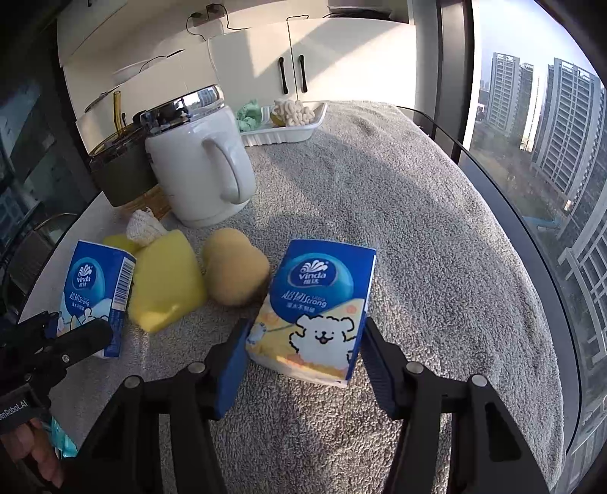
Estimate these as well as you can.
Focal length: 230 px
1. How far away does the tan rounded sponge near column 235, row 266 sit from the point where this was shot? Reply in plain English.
The distance between the camera and the tan rounded sponge near column 235, row 266 comes out to 0.125 meters.
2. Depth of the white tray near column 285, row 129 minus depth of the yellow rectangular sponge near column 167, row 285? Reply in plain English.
The front-to-back separation from the yellow rectangular sponge near column 167, row 285 back to the white tray near column 285, row 129 is 0.151 meters.
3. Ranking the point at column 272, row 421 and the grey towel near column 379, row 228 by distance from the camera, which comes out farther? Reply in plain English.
As for the point at column 272, row 421 and the grey towel near column 379, row 228, the farther away is the grey towel near column 379, row 228.
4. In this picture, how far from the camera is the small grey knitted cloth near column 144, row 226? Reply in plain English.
Seen from the camera, the small grey knitted cloth near column 144, row 226 lies at a depth of 0.145 meters.
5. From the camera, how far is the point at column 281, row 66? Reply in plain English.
The range from the camera to the point at column 281, row 66 is 0.521 meters.
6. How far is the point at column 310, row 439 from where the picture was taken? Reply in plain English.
The range from the camera to the point at column 310, row 439 is 0.091 meters.
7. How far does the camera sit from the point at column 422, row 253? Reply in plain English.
The camera is separated from the point at column 422, row 253 by 0.159 meters.
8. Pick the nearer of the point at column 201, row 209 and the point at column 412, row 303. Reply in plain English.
Of the point at column 201, row 209 and the point at column 412, row 303, nearest the camera position is the point at column 412, row 303.
